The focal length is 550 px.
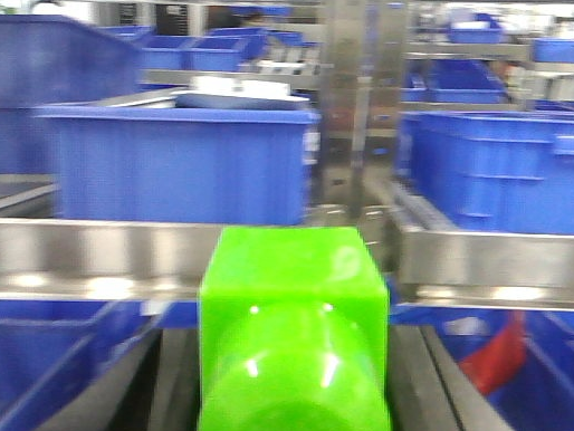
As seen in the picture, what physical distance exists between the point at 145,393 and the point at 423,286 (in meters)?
0.650

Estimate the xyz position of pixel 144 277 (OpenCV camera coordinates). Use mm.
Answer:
(-186, 81, 715)

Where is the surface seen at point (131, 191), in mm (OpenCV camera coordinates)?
(-205, -32, 717)

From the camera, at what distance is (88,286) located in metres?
0.705

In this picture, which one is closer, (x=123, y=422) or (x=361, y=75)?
(x=123, y=422)

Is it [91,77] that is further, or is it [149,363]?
[91,77]

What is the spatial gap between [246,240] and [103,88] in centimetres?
98.7

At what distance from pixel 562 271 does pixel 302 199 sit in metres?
0.347

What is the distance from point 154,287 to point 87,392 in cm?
64.1

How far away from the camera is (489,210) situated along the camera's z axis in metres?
0.748

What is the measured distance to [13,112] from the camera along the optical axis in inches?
37.93

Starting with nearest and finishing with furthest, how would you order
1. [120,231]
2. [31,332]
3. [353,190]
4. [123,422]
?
[123,422] < [120,231] < [353,190] < [31,332]

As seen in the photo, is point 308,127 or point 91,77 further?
point 91,77

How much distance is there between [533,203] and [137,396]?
733 millimetres

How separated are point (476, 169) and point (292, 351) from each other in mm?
709

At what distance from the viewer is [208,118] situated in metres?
0.667

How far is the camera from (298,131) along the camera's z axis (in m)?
0.695

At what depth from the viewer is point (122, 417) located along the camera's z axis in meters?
0.087

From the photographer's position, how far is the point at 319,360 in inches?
3.27

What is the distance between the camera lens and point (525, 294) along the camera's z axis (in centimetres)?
69.7

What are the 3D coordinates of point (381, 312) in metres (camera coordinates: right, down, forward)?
(0.016, 0.017, 0.094)

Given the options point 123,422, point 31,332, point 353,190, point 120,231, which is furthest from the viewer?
point 31,332

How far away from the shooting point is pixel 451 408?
8.9 cm
